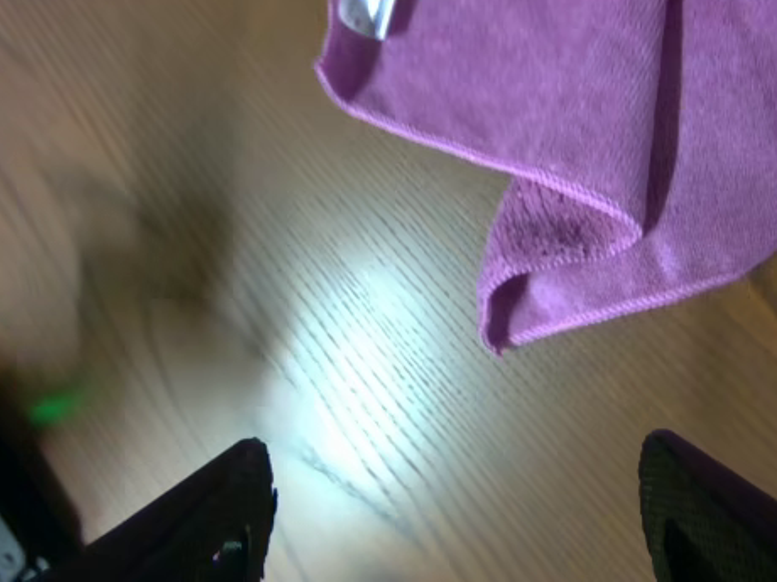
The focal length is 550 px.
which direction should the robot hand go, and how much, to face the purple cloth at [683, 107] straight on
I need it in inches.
right: 4, up: 2

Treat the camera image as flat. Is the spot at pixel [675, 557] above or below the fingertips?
below

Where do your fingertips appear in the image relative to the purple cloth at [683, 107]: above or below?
below

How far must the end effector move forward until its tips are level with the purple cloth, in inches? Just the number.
6

